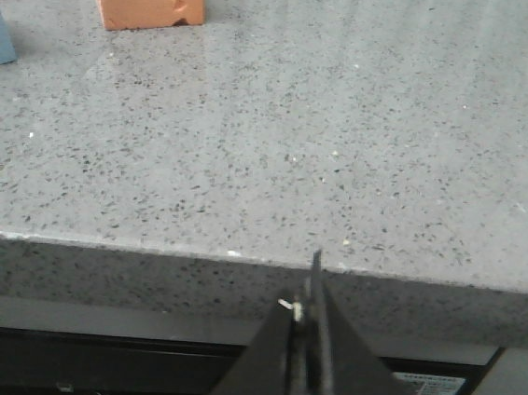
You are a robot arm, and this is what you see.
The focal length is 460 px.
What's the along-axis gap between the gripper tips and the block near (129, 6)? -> Approximately 20.7 cm.
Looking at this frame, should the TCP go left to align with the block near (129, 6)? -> yes
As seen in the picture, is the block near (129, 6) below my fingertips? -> No.
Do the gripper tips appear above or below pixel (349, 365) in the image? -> Above.
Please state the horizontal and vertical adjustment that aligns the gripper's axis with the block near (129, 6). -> Left: 10.6 cm, up: 8.0 cm.
